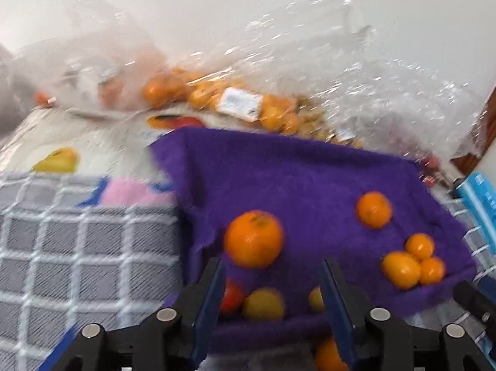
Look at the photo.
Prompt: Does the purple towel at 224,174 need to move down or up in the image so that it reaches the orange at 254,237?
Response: Down

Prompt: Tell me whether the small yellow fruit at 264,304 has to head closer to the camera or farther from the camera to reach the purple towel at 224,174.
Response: Farther

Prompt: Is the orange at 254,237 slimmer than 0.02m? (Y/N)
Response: N

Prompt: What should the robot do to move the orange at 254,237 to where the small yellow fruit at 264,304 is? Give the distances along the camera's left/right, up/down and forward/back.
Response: Right 0.007m, then down 0.041m, then back 0.023m

